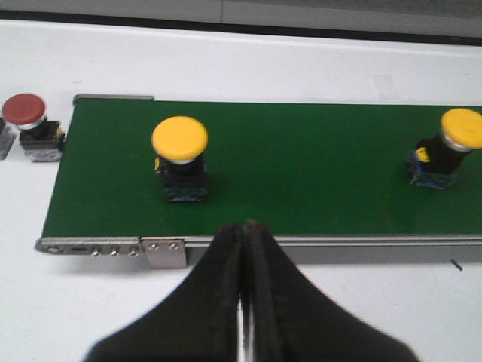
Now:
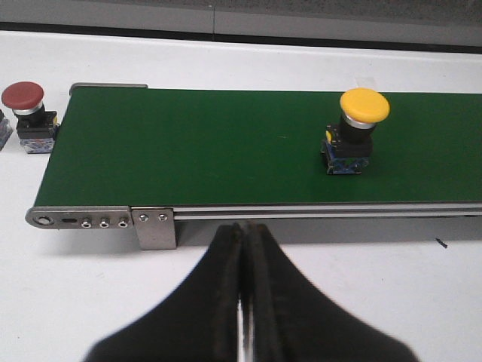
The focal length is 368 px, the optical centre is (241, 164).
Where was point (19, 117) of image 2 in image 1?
[22, 130]
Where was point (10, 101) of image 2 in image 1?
[11, 116]
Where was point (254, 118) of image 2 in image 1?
[267, 134]
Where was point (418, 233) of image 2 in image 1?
[431, 251]
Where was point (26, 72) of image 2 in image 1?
[25, 68]
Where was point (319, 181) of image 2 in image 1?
[335, 207]
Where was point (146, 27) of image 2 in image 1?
[150, 16]
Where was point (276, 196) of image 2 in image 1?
[290, 225]
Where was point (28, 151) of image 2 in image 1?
[33, 160]
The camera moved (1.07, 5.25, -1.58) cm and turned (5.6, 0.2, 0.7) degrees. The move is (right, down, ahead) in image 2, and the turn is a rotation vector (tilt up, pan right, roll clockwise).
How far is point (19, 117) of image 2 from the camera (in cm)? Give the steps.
Same point in image 1: (22, 130)
Lens distortion: small
With the camera's turn undone = (22, 130) rotated by (-5.6, -0.2, -0.7) degrees = (21, 169)
Disparity in y = 169 − 117 = 52 px
Pixels from centre = 169 − 164 = 5 px
Depth = (focal length × move down − pixels from centre × move ahead) ÷ disparity = (368 × 5.25 − 5 × (-1.58)) ÷ 52 = (1932 − (-7.9)) ÷ 52 = 1939.9 ÷ 52 = 37.3 cm
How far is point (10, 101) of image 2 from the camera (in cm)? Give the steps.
Same point in image 1: (11, 116)
Lens distortion: small
With the camera's turn undone = (11, 116) rotated by (-5.6, -0.2, -0.7) degrees = (11, 155)
Disparity in y = 155 − 101 = 54 px
Pixels from centre = 155 − 164 = -9 px
Depth = (focal length × move down − pixels from centre × move ahead) ÷ disparity = (368 × 5.25 − (-9) × (-1.58)) ÷ 54 = (1932 − 14.22) ÷ 54 = 1917.78 ÷ 54 = 35.5 cm
